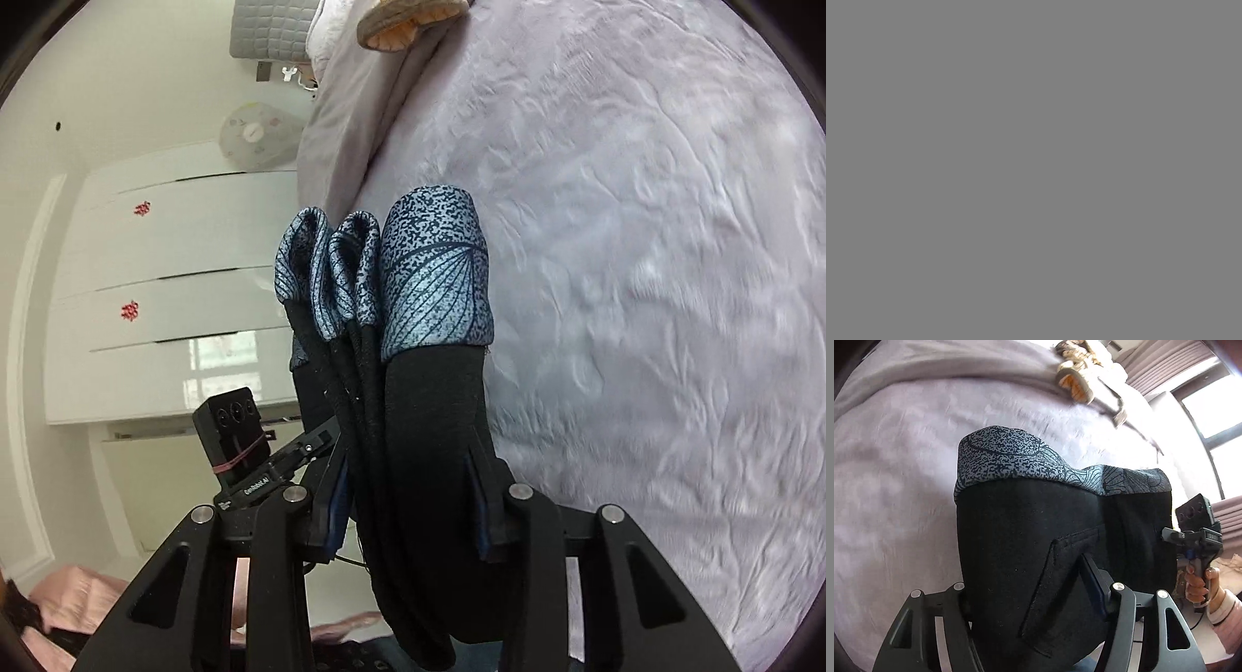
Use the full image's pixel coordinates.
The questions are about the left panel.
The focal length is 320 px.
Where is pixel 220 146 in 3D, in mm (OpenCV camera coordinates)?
(-1208, -1305, 1454)

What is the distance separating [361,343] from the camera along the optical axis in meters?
0.094

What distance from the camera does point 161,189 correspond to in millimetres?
1315

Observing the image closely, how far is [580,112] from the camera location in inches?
4.76

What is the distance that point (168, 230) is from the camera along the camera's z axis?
4.389ft

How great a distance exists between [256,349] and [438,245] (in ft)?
5.448

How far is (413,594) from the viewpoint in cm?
9.1

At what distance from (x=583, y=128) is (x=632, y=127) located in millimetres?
33

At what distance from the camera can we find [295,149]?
1661 mm

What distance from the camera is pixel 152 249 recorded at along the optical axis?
1295 mm

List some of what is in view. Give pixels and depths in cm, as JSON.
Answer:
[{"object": "fan", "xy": [253, 135], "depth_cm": 146.8}]

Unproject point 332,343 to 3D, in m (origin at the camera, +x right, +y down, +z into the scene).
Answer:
(-0.023, -0.002, 0.096)

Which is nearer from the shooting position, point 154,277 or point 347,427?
point 347,427

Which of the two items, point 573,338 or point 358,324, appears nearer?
point 358,324

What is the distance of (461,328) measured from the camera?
0.277 feet

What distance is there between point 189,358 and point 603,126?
5.827 ft

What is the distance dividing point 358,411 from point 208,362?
65.86 inches

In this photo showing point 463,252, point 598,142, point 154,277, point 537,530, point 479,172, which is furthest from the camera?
point 154,277
